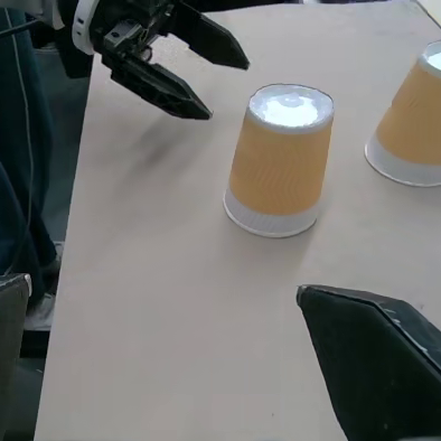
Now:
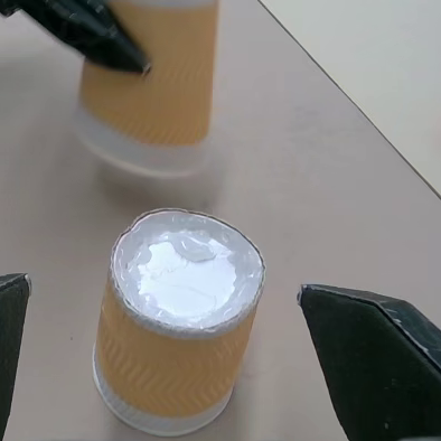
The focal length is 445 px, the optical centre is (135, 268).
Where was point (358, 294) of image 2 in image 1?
on the gripper
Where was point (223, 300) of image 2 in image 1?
out of view
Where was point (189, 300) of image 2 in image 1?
out of view
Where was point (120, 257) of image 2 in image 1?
hidden
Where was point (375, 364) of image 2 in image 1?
on the gripper
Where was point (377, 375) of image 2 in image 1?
on the gripper
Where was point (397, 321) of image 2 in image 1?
on the gripper
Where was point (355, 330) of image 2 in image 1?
on the gripper
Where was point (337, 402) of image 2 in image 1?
on the gripper
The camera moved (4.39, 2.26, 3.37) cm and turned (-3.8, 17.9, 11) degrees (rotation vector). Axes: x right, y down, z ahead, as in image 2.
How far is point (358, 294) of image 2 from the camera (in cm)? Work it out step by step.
Same point in image 1: it moves with the camera, so can't triangulate
Estimated depth ~ 8.2 cm
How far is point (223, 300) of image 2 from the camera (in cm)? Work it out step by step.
Same point in image 1: out of view, so can't triangulate
Estimated depth ~ 15.0 cm
